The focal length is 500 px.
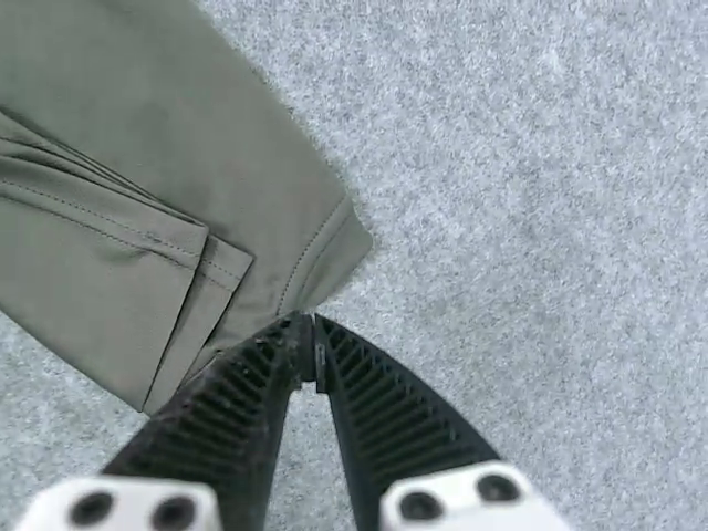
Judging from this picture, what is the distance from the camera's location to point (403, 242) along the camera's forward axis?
259 millimetres

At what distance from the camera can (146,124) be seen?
0.711ft

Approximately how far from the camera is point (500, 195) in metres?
0.268

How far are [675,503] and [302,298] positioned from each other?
0.325 meters

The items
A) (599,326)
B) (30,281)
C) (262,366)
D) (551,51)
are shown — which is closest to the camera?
(262,366)

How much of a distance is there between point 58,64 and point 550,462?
0.342m

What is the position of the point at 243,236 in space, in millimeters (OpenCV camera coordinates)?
(-49, -11, 237)

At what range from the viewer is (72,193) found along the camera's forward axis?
8.44 inches

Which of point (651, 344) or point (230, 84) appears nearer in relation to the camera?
point (230, 84)

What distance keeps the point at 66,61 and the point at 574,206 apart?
0.847ft

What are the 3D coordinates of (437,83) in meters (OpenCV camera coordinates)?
(0.044, -0.085, 0.245)

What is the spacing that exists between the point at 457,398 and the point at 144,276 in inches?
7.19

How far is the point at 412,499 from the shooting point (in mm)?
76

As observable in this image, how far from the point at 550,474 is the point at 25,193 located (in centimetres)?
33.0

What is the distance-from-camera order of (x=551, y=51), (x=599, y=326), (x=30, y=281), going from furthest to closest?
1. (x=599, y=326)
2. (x=551, y=51)
3. (x=30, y=281)

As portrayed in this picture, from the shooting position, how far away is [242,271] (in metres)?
0.240

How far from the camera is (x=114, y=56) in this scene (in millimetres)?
208

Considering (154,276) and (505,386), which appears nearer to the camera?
(154,276)

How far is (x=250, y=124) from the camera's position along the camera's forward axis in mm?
227

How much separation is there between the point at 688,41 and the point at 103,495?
343 millimetres

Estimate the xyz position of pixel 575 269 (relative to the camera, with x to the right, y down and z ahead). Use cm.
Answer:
(13.2, 0.6, 29.2)

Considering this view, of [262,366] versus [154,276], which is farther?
[154,276]

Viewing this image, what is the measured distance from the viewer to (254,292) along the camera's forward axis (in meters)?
0.244
